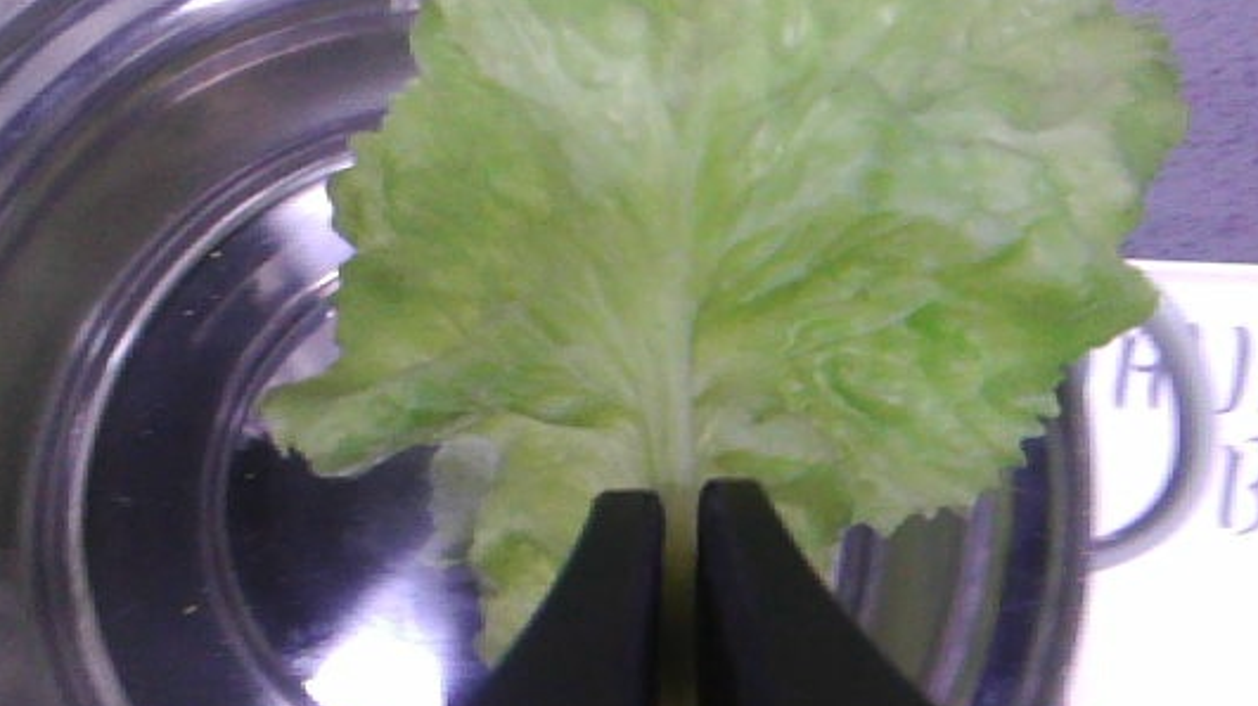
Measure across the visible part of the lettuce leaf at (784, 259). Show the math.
Actual span: about 9.9 cm
Endpoints: (355, 152), (1107, 340)
Span in pixels = sqrt((1107 - 355)^2 + (340 - 152)^2) = 775 px
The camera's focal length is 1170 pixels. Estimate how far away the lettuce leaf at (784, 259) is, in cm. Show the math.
Distance from the camera = focal length * actual span / span in pixels = 1170 * 9.9 / 775 = 14.9 cm
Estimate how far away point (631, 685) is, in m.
0.081
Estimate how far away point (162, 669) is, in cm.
26.1
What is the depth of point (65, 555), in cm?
25.3
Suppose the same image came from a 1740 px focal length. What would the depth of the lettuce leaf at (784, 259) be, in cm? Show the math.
Distance from the camera = focal length * actual span / span in pixels = 1740 * 9.9 / 775 = 22.2 cm
